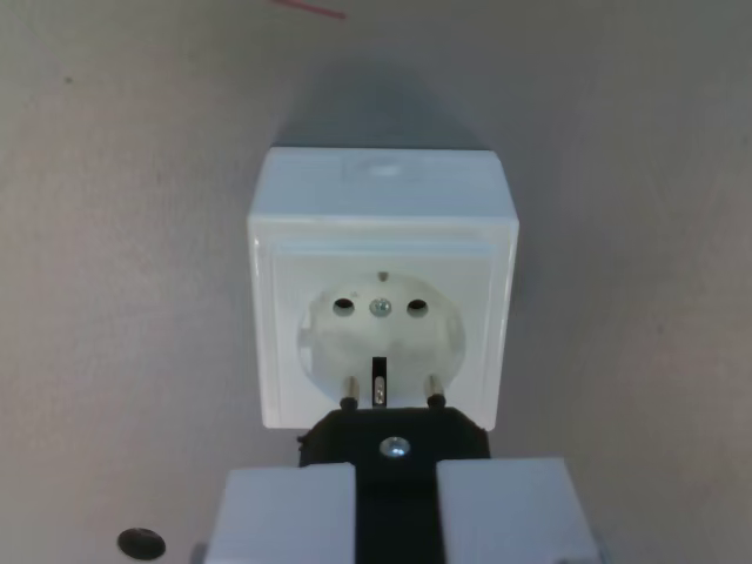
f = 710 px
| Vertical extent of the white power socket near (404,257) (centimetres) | 5.0 |
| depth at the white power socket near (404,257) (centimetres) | 15.8 |
